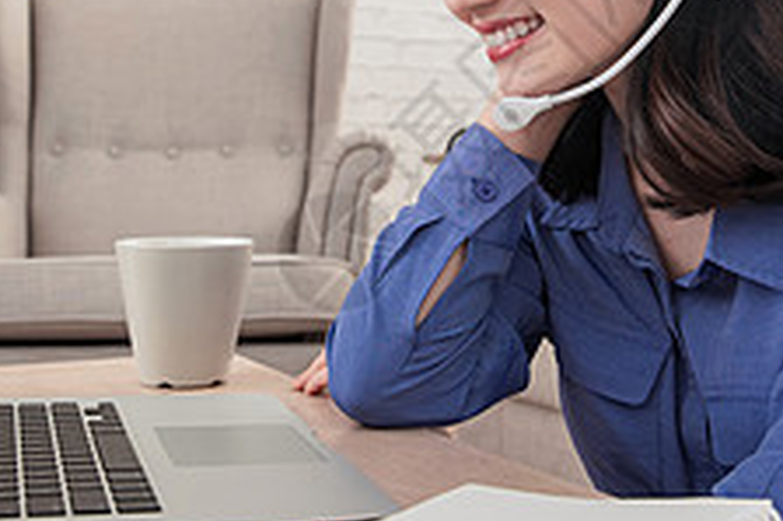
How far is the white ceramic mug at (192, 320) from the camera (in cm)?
95.9
